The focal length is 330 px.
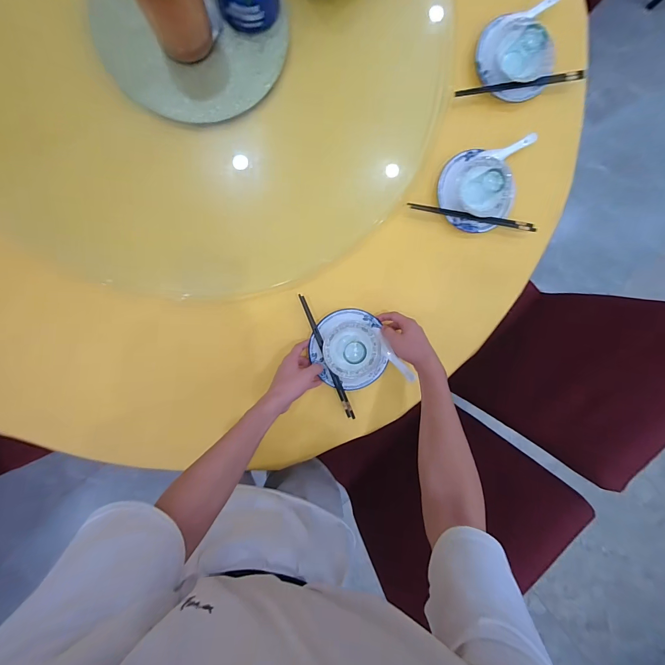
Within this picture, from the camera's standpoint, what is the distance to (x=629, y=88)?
5.477 feet

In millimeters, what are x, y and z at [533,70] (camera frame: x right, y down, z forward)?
(400, -522, 665)

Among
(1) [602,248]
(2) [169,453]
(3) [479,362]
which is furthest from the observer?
(1) [602,248]

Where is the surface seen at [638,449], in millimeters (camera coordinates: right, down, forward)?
(551, 210, 600)

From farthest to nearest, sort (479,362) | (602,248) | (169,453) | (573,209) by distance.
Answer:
(602,248) → (573,209) → (479,362) → (169,453)

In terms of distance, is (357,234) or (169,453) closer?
(357,234)

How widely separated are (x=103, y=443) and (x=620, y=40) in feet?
8.735

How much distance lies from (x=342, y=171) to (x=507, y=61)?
390 millimetres

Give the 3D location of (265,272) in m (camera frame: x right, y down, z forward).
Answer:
(-0.144, -0.128, 0.716)

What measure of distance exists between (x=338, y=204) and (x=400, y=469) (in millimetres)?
620

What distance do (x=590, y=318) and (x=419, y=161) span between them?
0.508 m

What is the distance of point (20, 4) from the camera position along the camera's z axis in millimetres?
762

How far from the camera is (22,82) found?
2.553ft

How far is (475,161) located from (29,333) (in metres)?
1.034

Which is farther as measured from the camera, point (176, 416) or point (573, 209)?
point (573, 209)

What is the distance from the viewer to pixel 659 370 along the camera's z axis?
0.623 m

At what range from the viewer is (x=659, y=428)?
59.3 cm

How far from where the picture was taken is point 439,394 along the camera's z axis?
53.8 cm

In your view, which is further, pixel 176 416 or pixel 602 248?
pixel 602 248

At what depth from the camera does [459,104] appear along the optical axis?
679mm

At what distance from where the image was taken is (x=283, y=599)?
356 mm

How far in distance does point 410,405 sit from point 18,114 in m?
1.107

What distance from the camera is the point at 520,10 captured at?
0.663 meters
